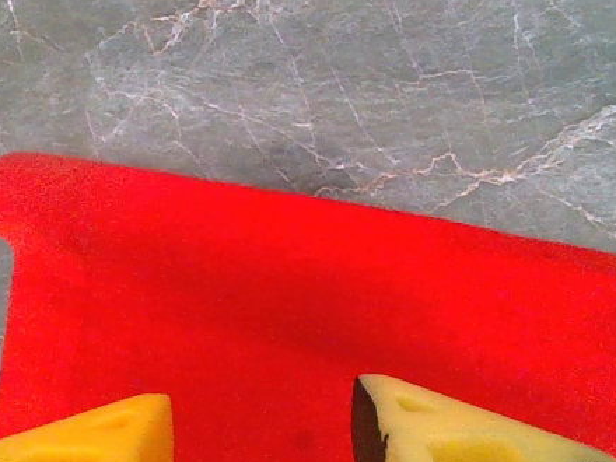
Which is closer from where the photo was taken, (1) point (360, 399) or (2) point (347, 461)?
(1) point (360, 399)

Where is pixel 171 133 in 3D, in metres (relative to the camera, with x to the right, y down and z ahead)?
(-0.033, -0.023, 0.128)

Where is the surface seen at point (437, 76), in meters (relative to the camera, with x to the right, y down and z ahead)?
(0.030, -0.036, 0.130)

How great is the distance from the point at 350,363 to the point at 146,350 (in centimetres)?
4.8

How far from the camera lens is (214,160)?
12.9 centimetres

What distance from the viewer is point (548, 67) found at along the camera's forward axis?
0.428 feet

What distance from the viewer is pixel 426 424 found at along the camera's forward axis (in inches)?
3.01

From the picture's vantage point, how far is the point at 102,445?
7.0cm

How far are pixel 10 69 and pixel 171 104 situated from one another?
0.134 feet

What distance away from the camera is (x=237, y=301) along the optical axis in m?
0.13

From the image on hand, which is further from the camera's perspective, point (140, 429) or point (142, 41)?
point (142, 41)

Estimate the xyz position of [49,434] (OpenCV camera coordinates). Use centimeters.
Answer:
(-3.5, 2.7, 7.2)

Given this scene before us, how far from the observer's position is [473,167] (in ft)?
0.43

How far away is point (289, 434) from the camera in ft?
0.43

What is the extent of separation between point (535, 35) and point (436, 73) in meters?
0.02

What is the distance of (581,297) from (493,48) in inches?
2.37

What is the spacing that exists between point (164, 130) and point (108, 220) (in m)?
0.03

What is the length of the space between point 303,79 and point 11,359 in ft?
0.32

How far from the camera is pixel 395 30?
12.8cm

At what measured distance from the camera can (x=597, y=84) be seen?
131 millimetres

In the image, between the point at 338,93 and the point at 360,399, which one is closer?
the point at 360,399
